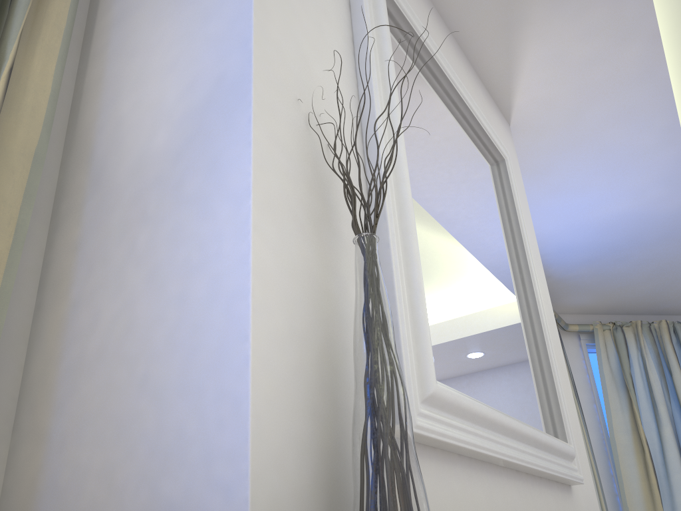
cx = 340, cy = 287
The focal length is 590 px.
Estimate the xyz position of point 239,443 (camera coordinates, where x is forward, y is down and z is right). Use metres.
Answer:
(0.51, 0.13, -0.09)

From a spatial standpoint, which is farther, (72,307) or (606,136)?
(606,136)

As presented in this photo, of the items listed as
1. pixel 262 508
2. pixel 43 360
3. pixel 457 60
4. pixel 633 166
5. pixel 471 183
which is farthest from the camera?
pixel 633 166

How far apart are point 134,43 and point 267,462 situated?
0.69 meters

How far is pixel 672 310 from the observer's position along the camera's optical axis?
3.75 metres

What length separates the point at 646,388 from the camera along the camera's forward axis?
11.4 ft

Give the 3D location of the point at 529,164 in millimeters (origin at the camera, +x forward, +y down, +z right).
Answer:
(2262, -473, 724)

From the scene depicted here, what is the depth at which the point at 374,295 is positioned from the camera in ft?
2.04

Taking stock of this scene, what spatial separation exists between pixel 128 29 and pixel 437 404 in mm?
734

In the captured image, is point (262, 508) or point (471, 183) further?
point (471, 183)

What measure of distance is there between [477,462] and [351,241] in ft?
1.36

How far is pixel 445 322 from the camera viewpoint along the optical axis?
3.10 feet

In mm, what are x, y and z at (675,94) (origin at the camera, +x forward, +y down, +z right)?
(2422, -791, 1377)

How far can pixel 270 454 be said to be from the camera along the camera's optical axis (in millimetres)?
518

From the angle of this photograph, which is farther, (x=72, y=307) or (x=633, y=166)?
(x=633, y=166)

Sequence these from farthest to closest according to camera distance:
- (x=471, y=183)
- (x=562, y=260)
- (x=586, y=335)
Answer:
1. (x=586, y=335)
2. (x=562, y=260)
3. (x=471, y=183)

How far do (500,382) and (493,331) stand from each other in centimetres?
11

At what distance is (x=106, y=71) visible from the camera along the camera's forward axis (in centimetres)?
91

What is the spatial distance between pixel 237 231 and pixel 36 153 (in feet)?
1.22

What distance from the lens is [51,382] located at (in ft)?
2.32

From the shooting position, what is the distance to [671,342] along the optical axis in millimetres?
3584

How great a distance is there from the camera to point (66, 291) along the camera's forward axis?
758 mm

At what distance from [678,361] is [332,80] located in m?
3.47
